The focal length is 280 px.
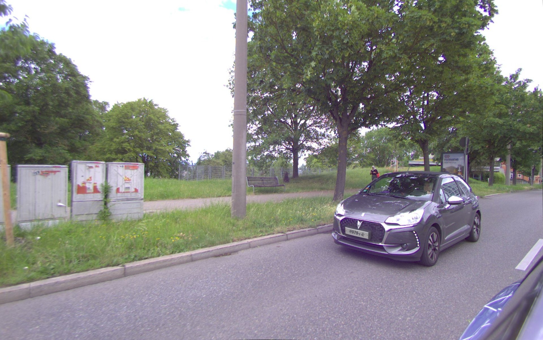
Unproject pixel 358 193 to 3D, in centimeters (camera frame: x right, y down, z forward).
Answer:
(179, 51, 558)

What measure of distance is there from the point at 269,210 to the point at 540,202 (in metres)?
13.8

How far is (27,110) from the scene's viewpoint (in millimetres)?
21379

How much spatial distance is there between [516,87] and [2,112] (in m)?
39.9

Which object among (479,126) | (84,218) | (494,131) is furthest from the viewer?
(479,126)

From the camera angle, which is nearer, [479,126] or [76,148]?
[479,126]

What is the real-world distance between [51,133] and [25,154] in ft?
8.68

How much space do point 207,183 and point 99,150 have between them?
32407 millimetres

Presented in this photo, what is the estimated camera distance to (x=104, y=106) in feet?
188

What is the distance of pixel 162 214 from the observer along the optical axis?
723cm

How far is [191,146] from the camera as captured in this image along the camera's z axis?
50328mm

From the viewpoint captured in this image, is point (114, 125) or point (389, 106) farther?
point (114, 125)

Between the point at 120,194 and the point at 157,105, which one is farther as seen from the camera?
the point at 157,105

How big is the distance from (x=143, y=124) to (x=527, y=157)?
161ft

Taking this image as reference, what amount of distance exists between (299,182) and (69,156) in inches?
870

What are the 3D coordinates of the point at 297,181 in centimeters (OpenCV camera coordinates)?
(203, 94, 1917)

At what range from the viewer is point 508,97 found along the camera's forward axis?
864 inches

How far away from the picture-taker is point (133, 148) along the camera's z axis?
38.8 m

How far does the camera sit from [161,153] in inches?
1696

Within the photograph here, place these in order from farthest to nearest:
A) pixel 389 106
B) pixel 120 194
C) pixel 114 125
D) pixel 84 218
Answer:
pixel 114 125
pixel 389 106
pixel 120 194
pixel 84 218

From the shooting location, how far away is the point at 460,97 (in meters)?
14.0

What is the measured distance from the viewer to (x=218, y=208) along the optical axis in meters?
7.88

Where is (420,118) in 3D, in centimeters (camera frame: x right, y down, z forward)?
(912, -279, 1679)
